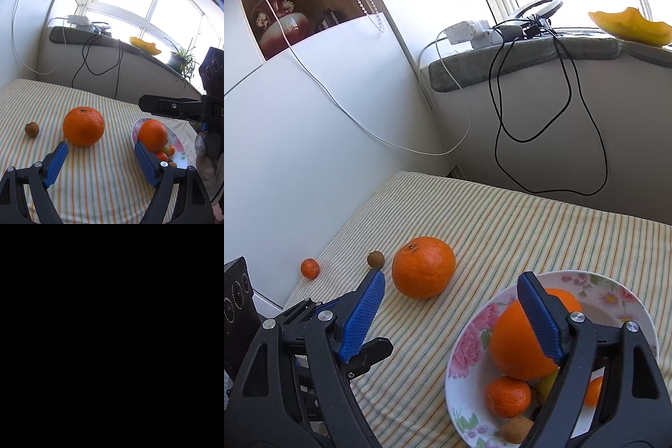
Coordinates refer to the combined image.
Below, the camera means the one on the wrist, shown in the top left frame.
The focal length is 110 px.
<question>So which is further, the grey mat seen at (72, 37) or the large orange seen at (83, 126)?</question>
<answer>grey mat</answer>
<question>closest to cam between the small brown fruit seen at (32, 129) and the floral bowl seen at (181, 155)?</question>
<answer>small brown fruit</answer>
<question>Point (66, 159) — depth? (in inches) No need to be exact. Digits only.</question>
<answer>6</answer>
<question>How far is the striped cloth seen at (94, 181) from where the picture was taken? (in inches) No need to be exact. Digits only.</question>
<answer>5</answer>
